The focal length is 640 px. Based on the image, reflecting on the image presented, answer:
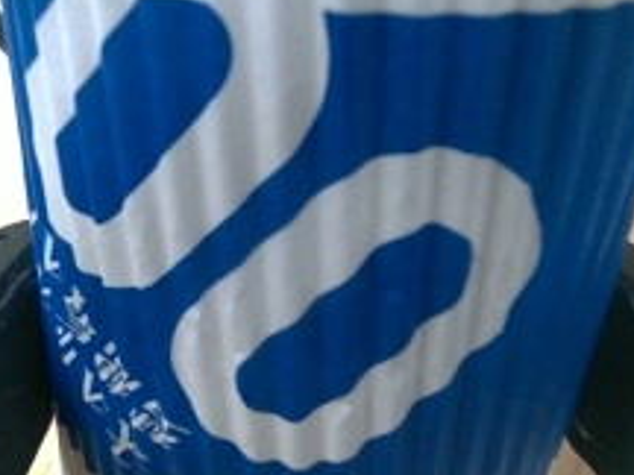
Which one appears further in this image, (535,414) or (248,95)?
(535,414)

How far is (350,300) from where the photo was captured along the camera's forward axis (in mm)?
58

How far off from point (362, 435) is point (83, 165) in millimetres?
38

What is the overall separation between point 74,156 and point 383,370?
0.04 meters

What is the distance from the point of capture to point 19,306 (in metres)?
0.08

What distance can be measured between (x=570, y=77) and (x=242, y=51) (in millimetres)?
26

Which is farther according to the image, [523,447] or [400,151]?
[523,447]

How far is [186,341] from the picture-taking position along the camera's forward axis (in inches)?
2.39

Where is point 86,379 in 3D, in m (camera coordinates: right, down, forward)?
(-0.025, 0.016, 0.067)

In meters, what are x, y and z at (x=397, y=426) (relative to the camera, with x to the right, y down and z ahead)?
(0.008, 0.019, 0.065)

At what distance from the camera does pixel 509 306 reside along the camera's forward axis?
62 millimetres

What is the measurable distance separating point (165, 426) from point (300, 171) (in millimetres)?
32

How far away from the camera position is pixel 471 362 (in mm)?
64

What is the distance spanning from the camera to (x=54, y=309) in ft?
0.22

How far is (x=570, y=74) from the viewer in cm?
5.3

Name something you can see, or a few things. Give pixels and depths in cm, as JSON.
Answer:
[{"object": "blue-and-white paper cup", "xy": [327, 280], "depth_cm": 5.7}]

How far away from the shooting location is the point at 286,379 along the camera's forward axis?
0.201 feet
